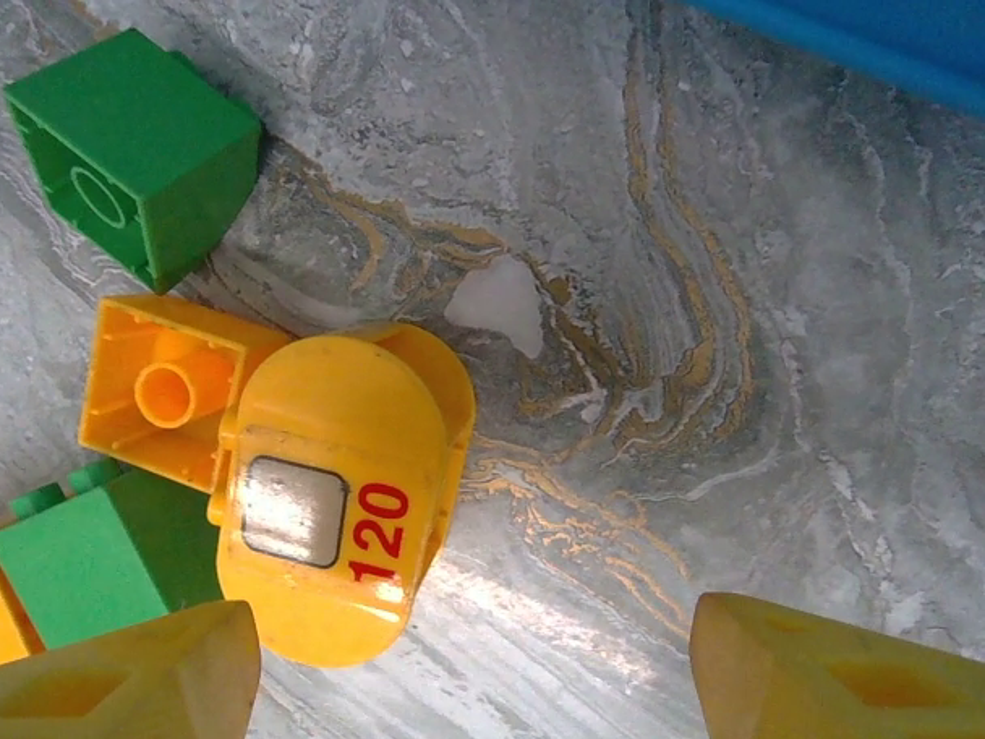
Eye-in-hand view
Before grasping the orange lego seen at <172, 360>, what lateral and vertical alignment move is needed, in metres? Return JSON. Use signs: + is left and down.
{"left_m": 0.06, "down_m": -0.02}
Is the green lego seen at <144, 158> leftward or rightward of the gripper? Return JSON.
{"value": "left"}
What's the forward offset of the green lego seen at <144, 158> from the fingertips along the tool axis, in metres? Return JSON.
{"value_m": 0.05}
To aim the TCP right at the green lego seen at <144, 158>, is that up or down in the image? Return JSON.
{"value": "up"}
